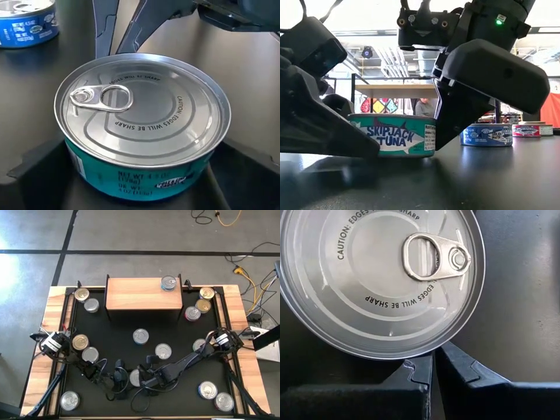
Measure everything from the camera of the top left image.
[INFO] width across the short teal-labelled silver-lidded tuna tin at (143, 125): 7.8 cm
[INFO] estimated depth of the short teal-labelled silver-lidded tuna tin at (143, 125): 8.2 cm
